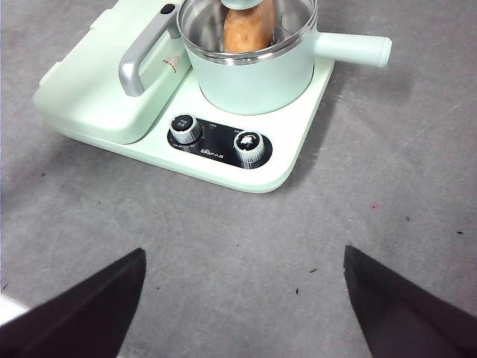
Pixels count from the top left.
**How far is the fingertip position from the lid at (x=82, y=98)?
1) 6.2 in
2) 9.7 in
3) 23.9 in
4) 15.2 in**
4) 15.2 in

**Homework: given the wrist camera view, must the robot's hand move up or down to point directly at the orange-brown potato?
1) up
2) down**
1) up

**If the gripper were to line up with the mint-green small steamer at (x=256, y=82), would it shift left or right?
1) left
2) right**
2) right

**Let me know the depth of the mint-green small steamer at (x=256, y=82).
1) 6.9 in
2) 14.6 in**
2) 14.6 in

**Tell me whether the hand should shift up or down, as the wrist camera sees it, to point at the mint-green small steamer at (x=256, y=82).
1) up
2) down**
1) up

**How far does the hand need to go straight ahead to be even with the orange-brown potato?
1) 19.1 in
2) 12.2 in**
2) 12.2 in

